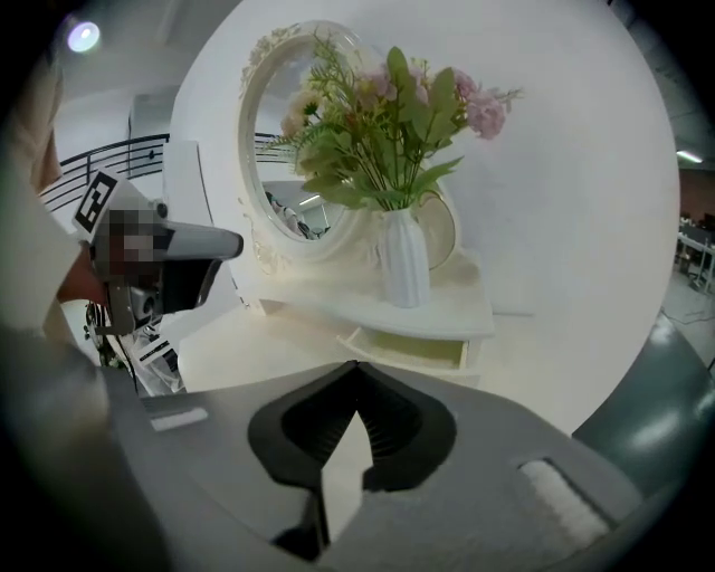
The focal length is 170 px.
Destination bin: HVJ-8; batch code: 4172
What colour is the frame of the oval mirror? White or cream
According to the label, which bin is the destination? The destination bin is HVJ-8.
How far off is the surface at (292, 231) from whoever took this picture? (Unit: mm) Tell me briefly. About 473 mm.
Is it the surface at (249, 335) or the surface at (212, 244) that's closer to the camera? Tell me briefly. The surface at (212, 244) is nearer the lens.
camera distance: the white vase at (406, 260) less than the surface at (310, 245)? yes
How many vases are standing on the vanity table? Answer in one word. One
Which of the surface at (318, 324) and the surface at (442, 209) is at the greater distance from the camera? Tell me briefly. It would be the surface at (318, 324).
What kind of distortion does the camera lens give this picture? Wide-angle fisheye distortion
